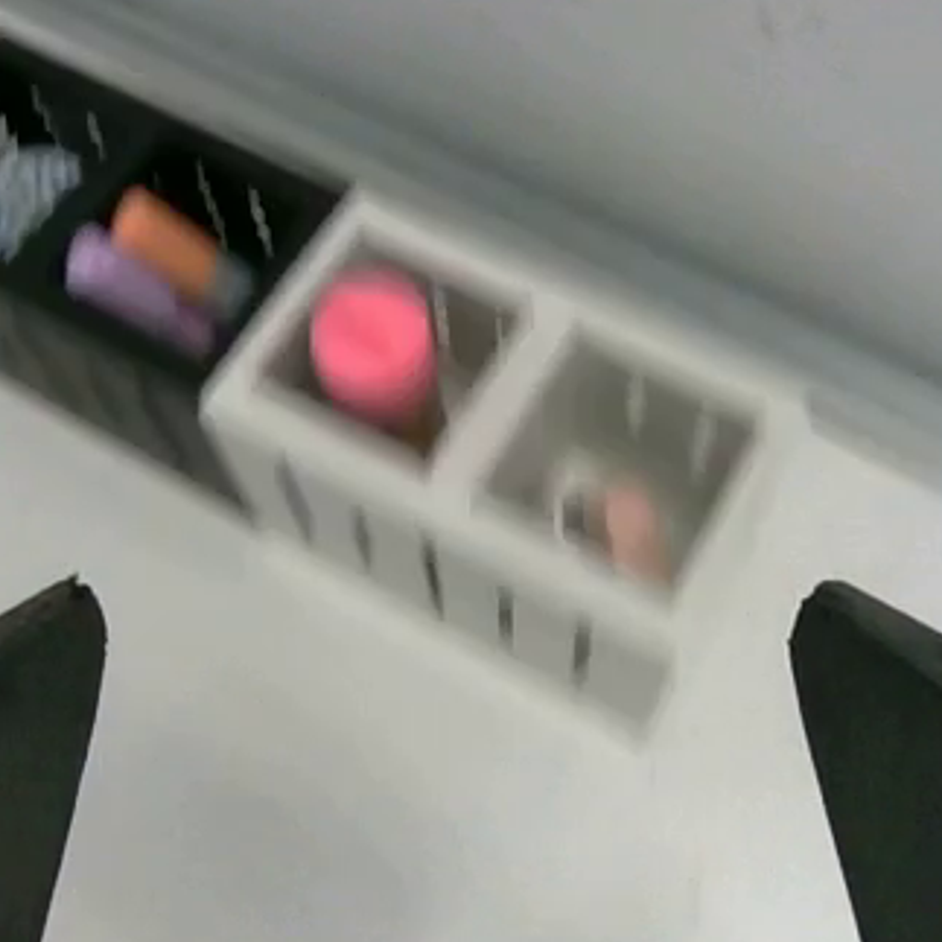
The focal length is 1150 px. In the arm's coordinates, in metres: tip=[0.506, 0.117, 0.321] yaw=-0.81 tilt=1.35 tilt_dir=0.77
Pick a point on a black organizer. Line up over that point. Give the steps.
Black organizer: at (13, 319)
Going straight down, the gripper lands at: (493, 900)
Error right in the picture ≈ -0.183 m
Error up in the picture ≈ 0.204 m
Picture right, in the arm's axes = (cos(yaw), sin(yaw)) = (cos(-0.81), sin(-0.81)) = (0.689, -0.724)
Picture up, in the arm's axes = (-sin(yaw), cos(yaw)) = (0.724, 0.689)
Move = error right · picture right + error up · picture up = -0.183 · (0.689, -0.724) + 0.204 · (0.724, 0.689) = (0.022, 0.273) m
New position = tip + move = (0.506, 0.117) + (0.022, 0.273) = (0.528, 0.390) m
Length of the move = √(0.022² + 0.273²) = 0.274 m
Lined up before the move (within 0.02 m)? 0.274 ≥ 0.02, so no
